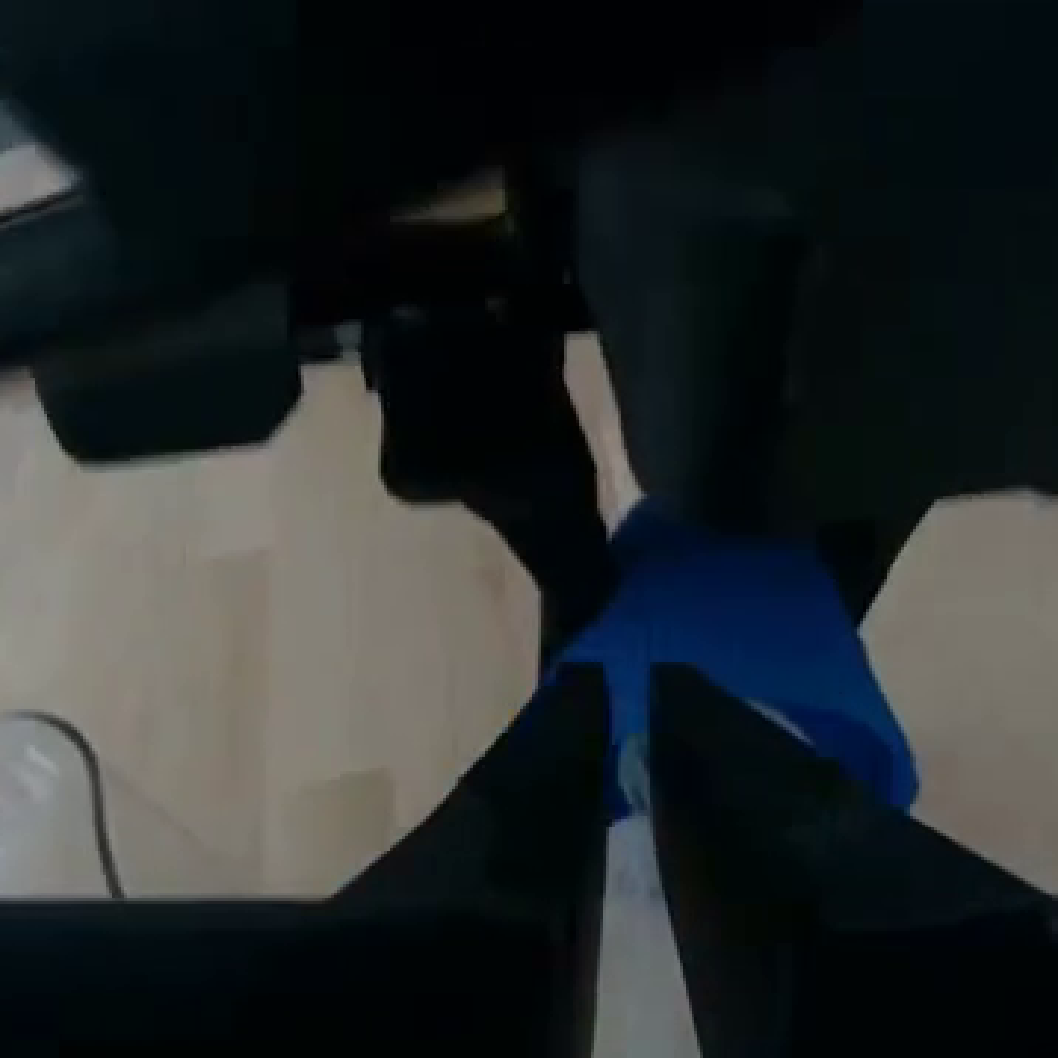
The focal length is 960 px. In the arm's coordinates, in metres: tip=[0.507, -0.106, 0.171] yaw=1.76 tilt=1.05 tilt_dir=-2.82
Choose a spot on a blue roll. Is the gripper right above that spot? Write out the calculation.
Blue roll: at (755, 657)
Where the gripper would land: (742, 1032)
Gap right in the image: about 0.016 m
Gap up in the image: about 0.017 m
Image right, in the arm's axes = (cos(yaw), sin(yaw)) = (cos(1.76), sin(1.76)) = (-0.188, 0.982)
Image up, in the arm's axes = (-sin(yaw), cos(yaw)) = (-0.982, -0.188)
Move = gap right * image right + gap up * image up = 0.016 * (-0.188, 0.982) + 0.017 * (-0.982, -0.188) = (-0.020, 0.013) m
New position = tip + move = (0.507, -0.106) + (-0.020, 0.013) = (0.487, -0.093) m
Distance to move = sqrt((-0.020)^2 + 0.013^2) = 0.024 m
Lined up (within 0.02 m)? 0.024 >= 0.02, so no
